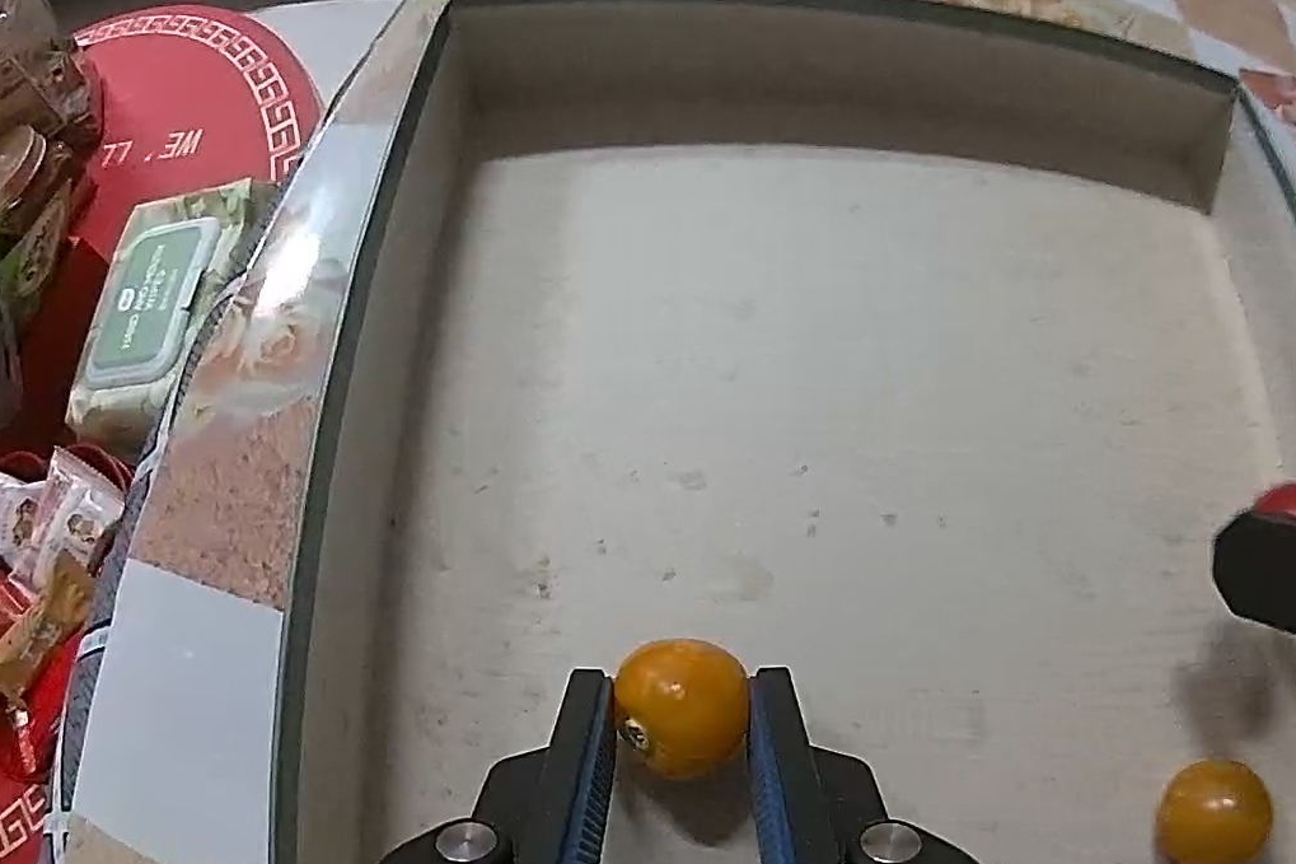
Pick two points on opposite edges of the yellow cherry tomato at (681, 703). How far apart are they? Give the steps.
Physical size ≈ 2.2 cm
Edge pixels: (678, 639), (685, 781)
Size in pixels = √((685 - 678)² + (781 - 639)²) = 142 px
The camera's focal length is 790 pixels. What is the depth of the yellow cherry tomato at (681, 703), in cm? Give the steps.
Distance = focal length × physical size / size in pixels = 790 × 2.2 / 142 = 12.2 cm
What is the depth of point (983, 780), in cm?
13.0
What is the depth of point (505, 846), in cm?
7.9
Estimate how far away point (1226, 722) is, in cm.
13.2
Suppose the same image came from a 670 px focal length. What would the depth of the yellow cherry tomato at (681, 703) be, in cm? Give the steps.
Distance = focal length × physical size / size in pixels = 670 × 2.2 / 142 = 10.4 cm
